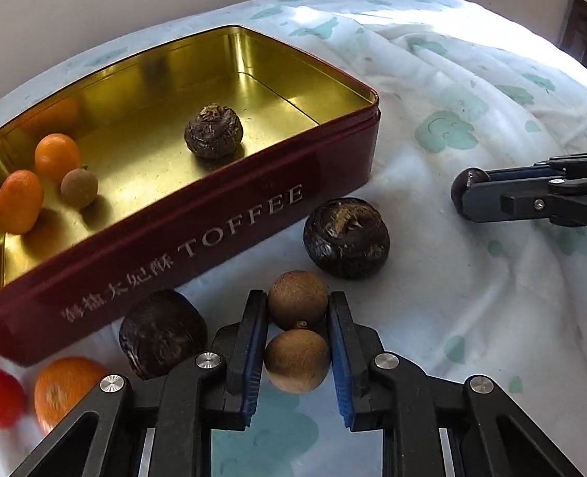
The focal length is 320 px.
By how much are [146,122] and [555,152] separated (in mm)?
307

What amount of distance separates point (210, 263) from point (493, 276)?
137 mm

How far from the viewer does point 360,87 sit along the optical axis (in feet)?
0.480

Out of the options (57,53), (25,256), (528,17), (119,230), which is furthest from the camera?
(528,17)

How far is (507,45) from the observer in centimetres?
35.3

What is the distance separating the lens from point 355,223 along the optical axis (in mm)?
128

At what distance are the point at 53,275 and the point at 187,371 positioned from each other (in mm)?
64

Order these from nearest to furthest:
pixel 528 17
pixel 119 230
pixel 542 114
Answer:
pixel 119 230
pixel 542 114
pixel 528 17

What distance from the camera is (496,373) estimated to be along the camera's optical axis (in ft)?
0.350

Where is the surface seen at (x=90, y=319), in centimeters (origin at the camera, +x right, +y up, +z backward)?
(-8.9, -3.7, -11.7)

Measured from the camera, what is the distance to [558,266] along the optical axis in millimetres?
133

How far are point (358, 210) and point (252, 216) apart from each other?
0.147 feet

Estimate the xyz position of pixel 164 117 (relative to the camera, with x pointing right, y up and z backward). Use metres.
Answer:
(-0.102, 0.094, -0.222)

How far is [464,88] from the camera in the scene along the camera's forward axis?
9.03 inches

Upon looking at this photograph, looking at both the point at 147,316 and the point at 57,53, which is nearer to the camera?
the point at 147,316

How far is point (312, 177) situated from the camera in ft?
0.462

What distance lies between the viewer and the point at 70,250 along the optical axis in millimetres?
90

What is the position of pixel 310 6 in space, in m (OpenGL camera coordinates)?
(0.026, 0.359, -0.399)

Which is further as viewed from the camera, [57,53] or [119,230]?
[57,53]

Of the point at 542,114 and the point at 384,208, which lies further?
the point at 542,114

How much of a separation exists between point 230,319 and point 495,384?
0.337 ft

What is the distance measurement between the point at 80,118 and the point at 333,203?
0.217 meters

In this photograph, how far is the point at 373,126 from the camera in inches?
5.54
